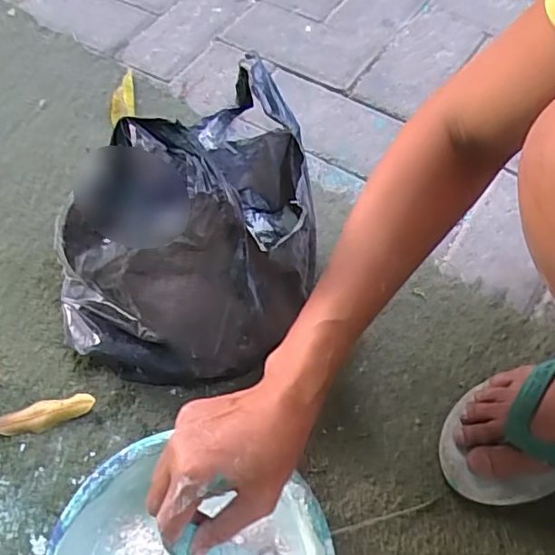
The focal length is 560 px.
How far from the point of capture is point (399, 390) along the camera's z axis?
1.690 feet

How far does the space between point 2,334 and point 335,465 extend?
341mm

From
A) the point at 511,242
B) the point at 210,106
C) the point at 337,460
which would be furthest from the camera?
the point at 210,106

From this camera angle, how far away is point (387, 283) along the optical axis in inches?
14.49

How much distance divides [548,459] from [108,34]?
2.472 feet

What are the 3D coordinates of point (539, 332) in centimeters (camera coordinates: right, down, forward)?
(25.4, 5.3, 54.3)

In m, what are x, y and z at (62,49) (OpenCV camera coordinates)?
(-0.301, -0.319, 0.780)

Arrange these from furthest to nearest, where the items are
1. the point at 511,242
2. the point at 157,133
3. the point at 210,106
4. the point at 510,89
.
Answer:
the point at 210,106
the point at 511,242
the point at 157,133
the point at 510,89

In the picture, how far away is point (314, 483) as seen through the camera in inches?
18.47

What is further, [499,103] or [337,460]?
[337,460]

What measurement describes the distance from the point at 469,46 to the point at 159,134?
0.547m

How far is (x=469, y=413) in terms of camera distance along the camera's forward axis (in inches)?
18.83

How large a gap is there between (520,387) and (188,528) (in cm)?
30.2

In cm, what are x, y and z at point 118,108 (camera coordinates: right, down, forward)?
(-19.6, -20.8, 68.6)

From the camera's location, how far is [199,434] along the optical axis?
0.348m

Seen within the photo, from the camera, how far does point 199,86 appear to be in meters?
0.730

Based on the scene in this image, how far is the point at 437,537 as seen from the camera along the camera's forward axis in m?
0.450

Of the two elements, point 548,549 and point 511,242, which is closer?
point 548,549

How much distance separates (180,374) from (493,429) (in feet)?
0.885

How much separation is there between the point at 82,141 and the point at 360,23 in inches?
16.08

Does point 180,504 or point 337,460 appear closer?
point 180,504

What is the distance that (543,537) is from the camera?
449 mm

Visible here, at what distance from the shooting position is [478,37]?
29.77 inches
